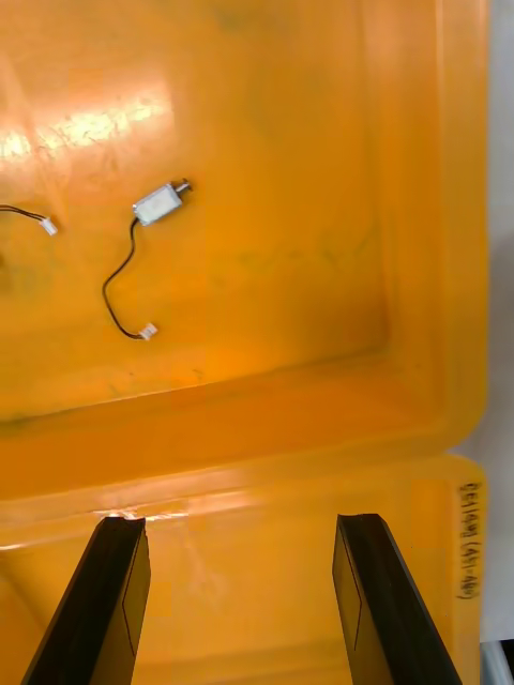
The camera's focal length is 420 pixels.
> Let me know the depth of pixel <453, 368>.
16.4cm
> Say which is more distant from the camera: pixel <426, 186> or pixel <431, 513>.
pixel <431, 513>
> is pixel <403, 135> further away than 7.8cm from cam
yes
